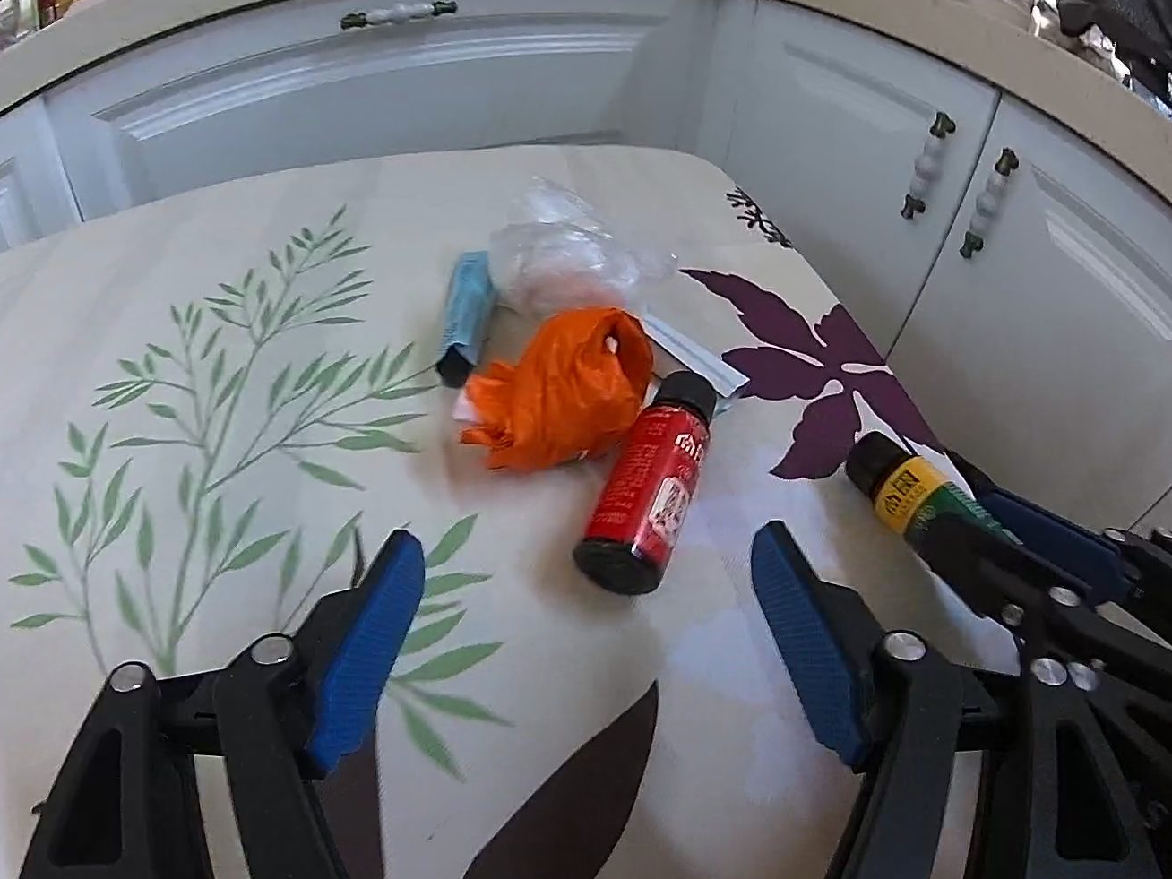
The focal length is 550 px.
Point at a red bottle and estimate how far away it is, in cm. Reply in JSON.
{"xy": [651, 486], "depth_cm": 13.8}
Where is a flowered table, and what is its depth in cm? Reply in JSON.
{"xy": [159, 585], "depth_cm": 12.1}
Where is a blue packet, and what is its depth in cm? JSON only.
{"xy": [468, 312], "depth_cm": 19.6}
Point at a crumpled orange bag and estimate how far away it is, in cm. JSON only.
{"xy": [562, 397], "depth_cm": 14.4}
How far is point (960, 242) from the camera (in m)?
0.430
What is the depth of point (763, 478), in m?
0.168
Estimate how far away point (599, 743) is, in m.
0.111
